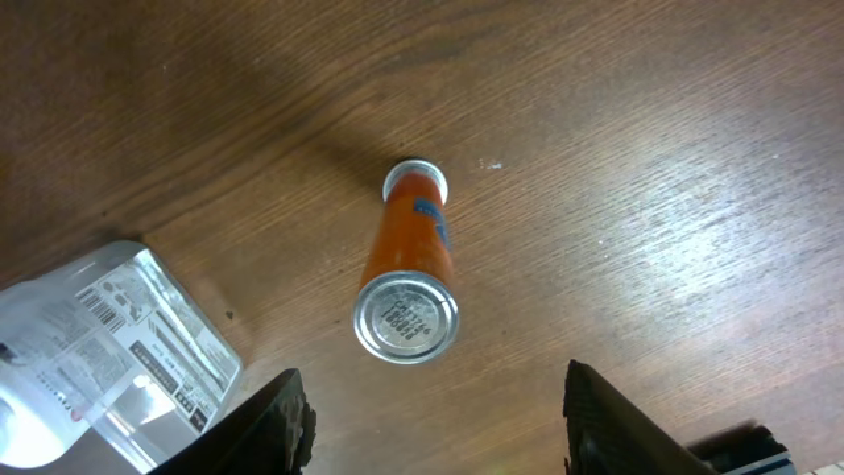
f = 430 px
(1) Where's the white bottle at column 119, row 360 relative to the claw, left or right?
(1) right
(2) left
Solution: (2)
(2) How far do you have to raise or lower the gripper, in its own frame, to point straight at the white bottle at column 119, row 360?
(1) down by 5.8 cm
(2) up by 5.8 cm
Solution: (1)
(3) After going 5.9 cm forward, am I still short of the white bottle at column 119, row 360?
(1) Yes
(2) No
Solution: (1)
